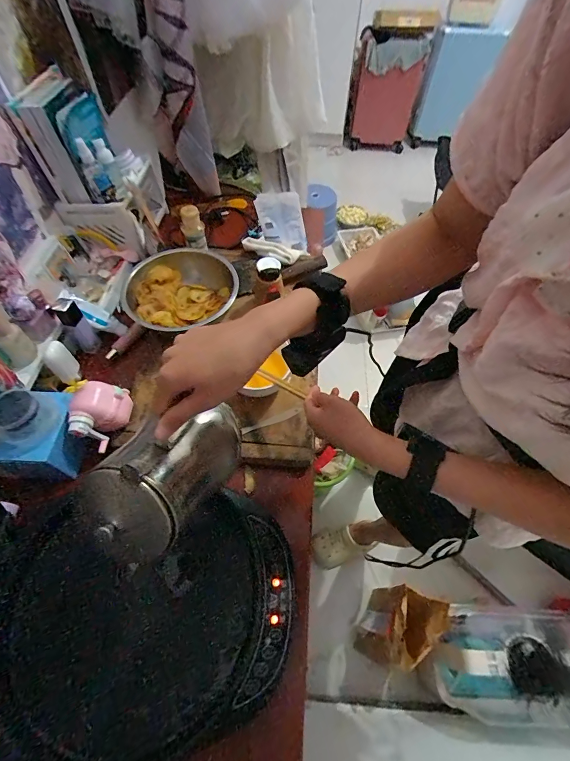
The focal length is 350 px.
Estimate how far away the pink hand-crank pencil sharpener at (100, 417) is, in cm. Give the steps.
Edge pixels: (116, 386), (81, 437)
Actual size: about 10.0 cm
Apparent size = sqrt((116 - 81)^2 + (437 - 386)^2) = 62 px
Distance = focal length * actual size / apparent size = 350 * 10.0 / 62 = 56.5 cm
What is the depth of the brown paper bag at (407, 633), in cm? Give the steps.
Edge pixels: (369, 597), (445, 632)
Actual size: about 23.5 cm
Apparent size = sqrt((445 - 369)^2 + (632 - 597)^2) = 84 px
Distance = focal length * actual size / apparent size = 350 * 23.5 / 84 = 97.9 cm
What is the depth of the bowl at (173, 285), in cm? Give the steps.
Edge pixels: (122, 292), (238, 292)
Actual size: about 23.3 cm
Apparent size = 238 - 122 = 116 px
Distance = focal length * actual size / apparent size = 350 * 23.3 / 116 = 70.3 cm
